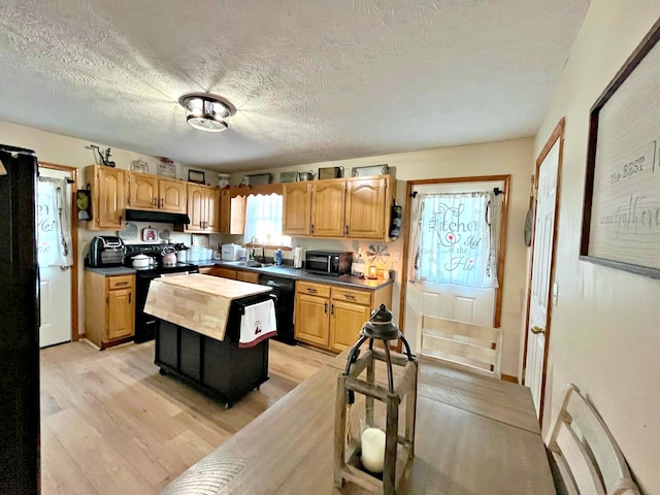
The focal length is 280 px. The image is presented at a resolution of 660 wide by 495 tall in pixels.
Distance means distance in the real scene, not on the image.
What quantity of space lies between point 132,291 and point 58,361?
3.10ft

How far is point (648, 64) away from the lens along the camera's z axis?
70 centimetres

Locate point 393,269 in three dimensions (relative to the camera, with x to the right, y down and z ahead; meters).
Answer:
(0.81, 0.28, 3.63)

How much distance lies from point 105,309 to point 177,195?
1793 millimetres

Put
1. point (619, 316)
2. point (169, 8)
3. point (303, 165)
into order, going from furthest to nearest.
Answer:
point (303, 165)
point (169, 8)
point (619, 316)

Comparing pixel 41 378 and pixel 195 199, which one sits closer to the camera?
pixel 41 378

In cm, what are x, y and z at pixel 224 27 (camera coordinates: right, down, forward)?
(-53, -110, 142)

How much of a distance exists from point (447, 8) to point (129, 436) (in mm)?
3174

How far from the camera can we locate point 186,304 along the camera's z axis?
95.3 inches

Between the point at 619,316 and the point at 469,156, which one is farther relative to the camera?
the point at 469,156

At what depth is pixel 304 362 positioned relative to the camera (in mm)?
3244

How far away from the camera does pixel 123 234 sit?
3.93 meters

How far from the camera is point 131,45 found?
5.19 ft

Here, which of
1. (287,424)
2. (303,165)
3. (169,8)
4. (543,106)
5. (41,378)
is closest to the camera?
(287,424)

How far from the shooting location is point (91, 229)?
11.5 feet

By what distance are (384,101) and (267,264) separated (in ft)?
10.4

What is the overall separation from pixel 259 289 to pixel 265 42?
1.79 m

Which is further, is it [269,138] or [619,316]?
[269,138]

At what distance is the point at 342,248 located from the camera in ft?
13.3

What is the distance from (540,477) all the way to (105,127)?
4.10 meters

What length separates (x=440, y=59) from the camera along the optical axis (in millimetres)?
1624

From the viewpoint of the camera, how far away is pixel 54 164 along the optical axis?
3.27 metres

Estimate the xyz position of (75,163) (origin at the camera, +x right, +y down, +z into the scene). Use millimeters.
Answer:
(-3088, -1021, 3451)
